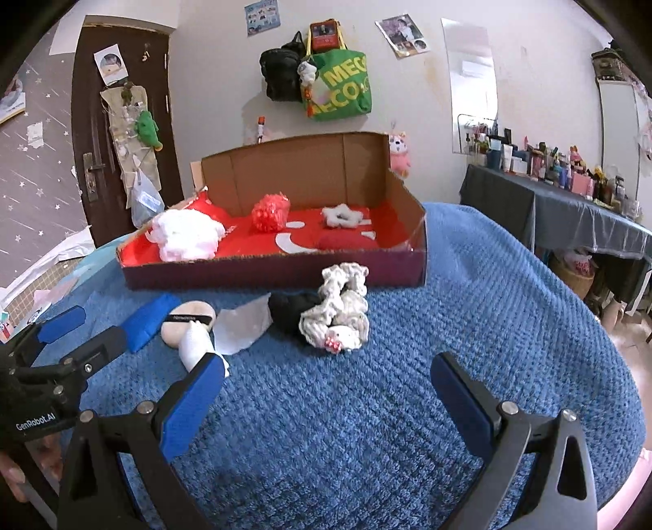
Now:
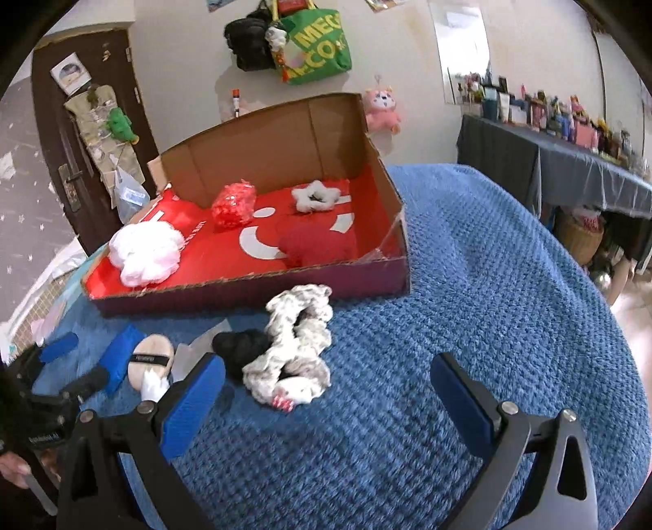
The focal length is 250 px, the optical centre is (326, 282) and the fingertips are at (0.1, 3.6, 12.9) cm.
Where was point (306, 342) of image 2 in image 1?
[349, 305]
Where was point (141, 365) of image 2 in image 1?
[180, 324]
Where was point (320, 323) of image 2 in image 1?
[358, 295]
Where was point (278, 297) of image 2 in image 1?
[329, 269]
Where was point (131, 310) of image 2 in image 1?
[166, 283]
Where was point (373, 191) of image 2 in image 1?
[392, 214]
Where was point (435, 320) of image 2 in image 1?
[444, 302]
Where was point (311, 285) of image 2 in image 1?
[355, 264]
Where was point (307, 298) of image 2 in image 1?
[352, 272]
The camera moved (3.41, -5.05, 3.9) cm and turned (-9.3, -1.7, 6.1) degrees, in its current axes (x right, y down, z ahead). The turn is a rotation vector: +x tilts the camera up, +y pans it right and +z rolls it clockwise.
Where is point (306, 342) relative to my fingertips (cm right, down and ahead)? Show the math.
Match in image 1: (349, 305)
Lens distortion: small
Corrected for the turn = (349, 305) rotated by (9.3, 1.7, -6.1) degrees = (357, 261)
Shift in y = 261 - 342 = -81 px
Pixels from centre = 261 - 282 = -21 px
Depth = (focal length × move down - pixels from centre × move ahead) / shift = (250 × (-5.05) - (-21) × 3.9) / (-81) = (-1262.5 - (-81.9)) / (-81) = -1180.6 / (-81) = 14.6 cm
Right of the camera = (x - centre x) × depth / focal length = (306 - 326) × 14.6 / 250 = -1.2 cm
Down from the camera = (y - centre y) × depth / focal length = (342 - 282) × 14.6 / 250 = 3.5 cm
Offset = (right, down, depth) - fingertips = (-1.2, 3.5, 14.6) - (0.1, 3.6, 12.9) = (-1.3, -0.1, 1.7) cm
Would closing now pinch that exact spot? no
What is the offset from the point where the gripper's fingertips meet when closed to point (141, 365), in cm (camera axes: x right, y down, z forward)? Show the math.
Match in image 1: (180, 324)
Lens distortion: too large to triangulate
Depth by eye ≈ 15.5 cm
Right of the camera ≈ -15.2 cm
Down from the camera ≈ 6.8 cm
Offset = (right, down, depth) - fingertips = (-15.2, 6.8, 15.5) - (0.1, 3.6, 12.9) = (-15.3, 3.2, 2.6) cm
Would closing now pinch that exact spot? no
